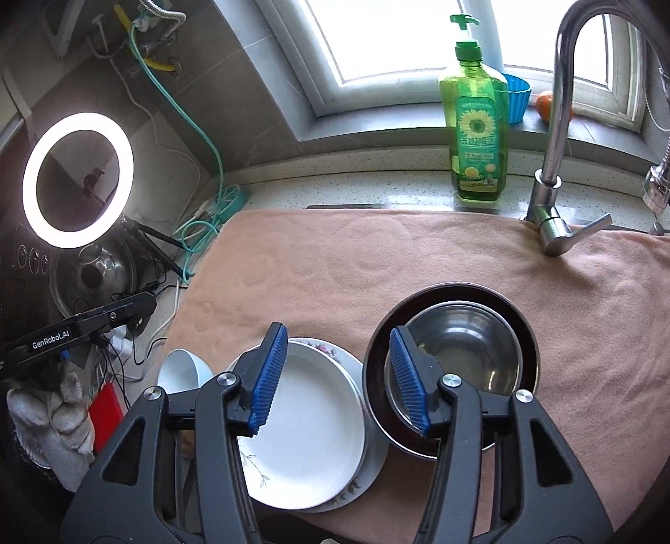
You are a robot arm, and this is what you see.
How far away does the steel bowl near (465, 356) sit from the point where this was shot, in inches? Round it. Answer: It's 8 inches away.
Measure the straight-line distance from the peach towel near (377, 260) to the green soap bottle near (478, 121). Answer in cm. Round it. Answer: The distance is about 23 centimeters.
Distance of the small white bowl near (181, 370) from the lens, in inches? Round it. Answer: 12 inches from the camera.
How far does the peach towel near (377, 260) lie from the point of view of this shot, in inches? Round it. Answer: It's roughly 13 inches from the lens.
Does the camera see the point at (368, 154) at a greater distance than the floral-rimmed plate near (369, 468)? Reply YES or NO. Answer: YES
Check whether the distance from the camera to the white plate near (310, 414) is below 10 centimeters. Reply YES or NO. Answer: NO
